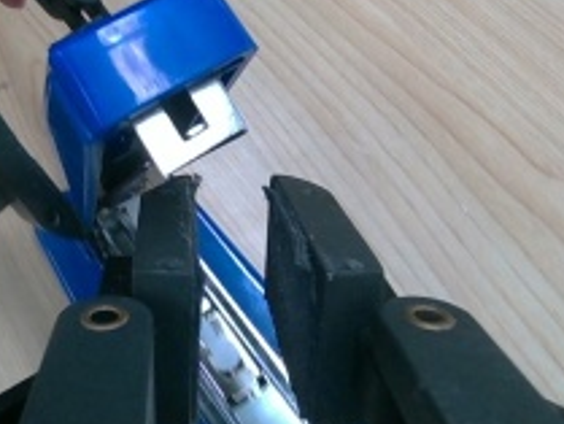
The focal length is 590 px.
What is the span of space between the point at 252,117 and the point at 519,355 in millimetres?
116

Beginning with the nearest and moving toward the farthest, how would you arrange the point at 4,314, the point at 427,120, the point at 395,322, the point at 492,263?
1. the point at 395,322
2. the point at 4,314
3. the point at 492,263
4. the point at 427,120

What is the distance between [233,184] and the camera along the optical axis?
205 millimetres

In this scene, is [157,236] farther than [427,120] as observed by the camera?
No

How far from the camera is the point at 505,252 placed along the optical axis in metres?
0.20

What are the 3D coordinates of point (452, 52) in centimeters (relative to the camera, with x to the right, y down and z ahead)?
(6.5, -6.2, 24.0)

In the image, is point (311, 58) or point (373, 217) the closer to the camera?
point (373, 217)

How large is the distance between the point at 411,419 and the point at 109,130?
2.48 inches

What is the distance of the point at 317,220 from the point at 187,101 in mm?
34

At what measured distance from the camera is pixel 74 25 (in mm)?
140

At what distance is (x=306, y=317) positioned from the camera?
0.08 metres

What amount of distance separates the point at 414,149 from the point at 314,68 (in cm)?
4.9

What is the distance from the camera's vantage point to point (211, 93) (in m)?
0.10

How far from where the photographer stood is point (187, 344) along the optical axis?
7.4 centimetres

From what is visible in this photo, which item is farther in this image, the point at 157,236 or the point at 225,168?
the point at 225,168

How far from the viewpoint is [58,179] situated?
0.655 feet

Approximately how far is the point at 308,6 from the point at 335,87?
0.138 feet

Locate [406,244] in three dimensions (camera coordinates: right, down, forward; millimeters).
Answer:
(40, 11, 202)

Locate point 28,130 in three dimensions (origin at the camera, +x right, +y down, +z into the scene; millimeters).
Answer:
(-94, -30, 206)

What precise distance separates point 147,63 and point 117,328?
0.165 feet

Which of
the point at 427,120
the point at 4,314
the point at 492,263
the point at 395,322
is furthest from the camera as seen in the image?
the point at 427,120

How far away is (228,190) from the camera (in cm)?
20.4

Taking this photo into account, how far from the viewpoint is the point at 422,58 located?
23.7cm
